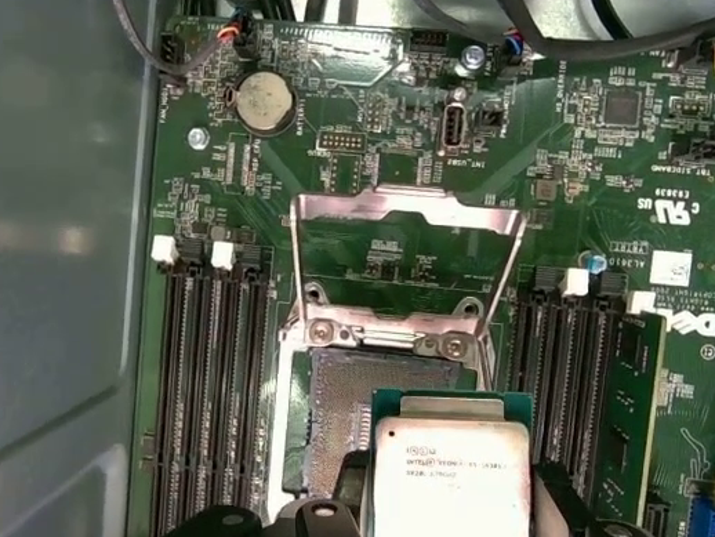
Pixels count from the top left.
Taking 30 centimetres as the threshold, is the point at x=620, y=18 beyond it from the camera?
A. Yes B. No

B

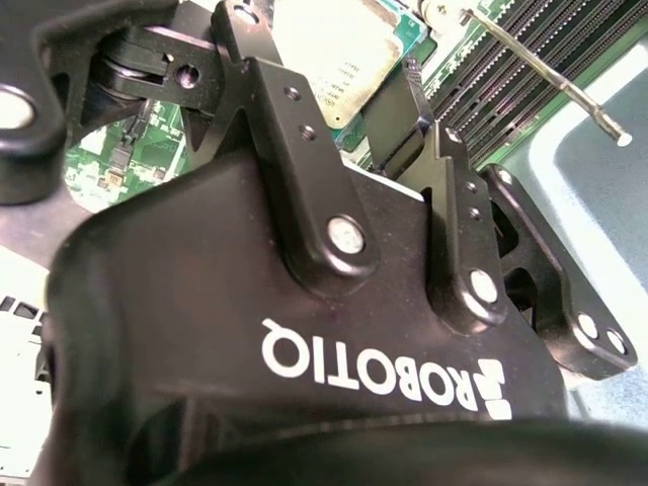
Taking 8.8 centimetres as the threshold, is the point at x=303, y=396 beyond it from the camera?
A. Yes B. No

B

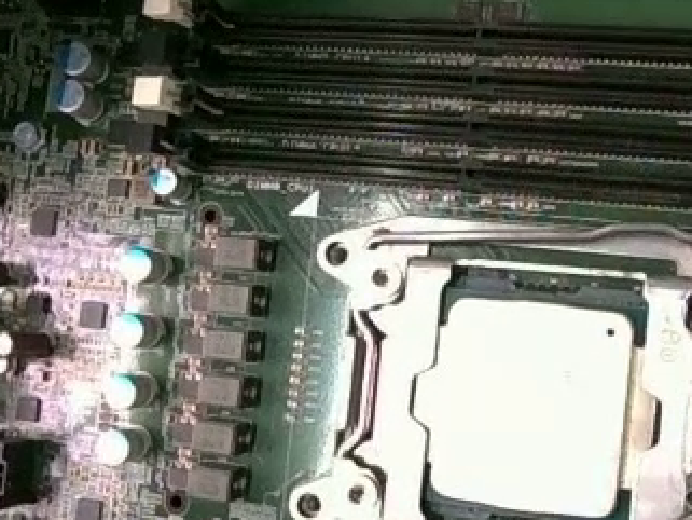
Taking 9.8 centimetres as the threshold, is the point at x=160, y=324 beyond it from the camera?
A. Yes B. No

A

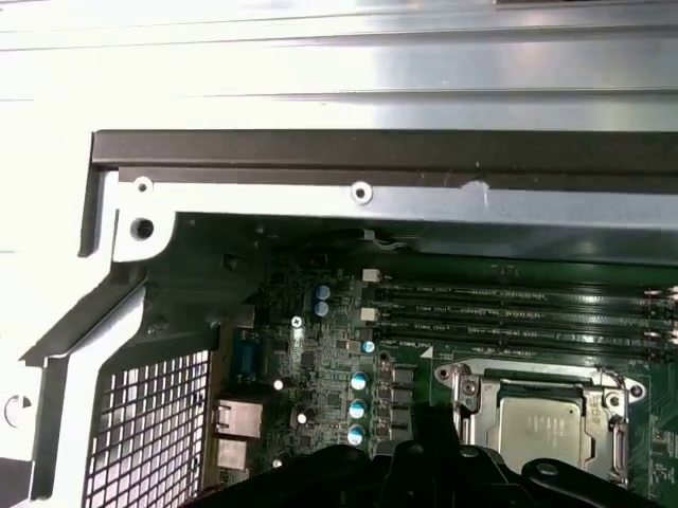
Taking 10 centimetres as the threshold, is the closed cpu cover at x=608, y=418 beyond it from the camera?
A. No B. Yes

B

